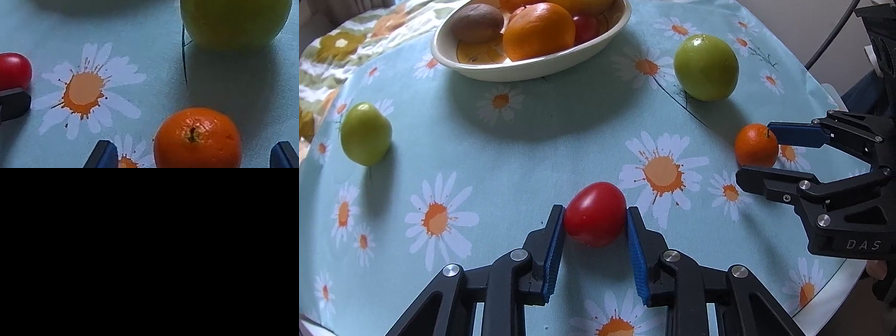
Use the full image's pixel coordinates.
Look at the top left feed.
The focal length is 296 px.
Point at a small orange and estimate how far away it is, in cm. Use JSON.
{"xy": [198, 151], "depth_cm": 10.5}
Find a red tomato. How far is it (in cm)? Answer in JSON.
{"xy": [6, 73], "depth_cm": 14.3}
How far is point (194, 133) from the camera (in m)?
0.11
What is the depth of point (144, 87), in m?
0.15
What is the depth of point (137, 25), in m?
0.17
